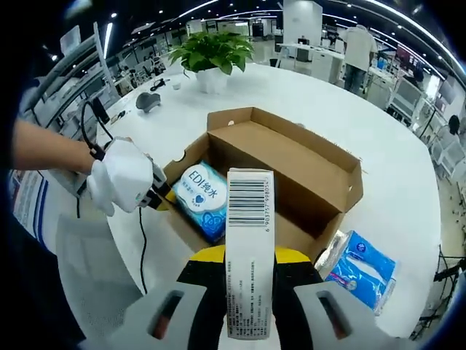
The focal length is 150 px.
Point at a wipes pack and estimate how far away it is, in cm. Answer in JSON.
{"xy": [204, 198], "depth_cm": 24.4}
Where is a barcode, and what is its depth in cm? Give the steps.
Location: (247, 219)
Endpoints: (246, 179), (246, 225)
Apparent size = 225 - 179 = 46 px
Actual size ~ 2.8 cm
Distance from the camera = focal length * actual size / apparent size = 150 * 2.8 / 46 = 9.1 cm
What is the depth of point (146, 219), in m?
0.29
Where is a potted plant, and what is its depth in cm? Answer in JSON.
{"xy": [211, 55], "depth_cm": 44.9}
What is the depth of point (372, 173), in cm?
31.6
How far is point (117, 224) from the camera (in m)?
0.28
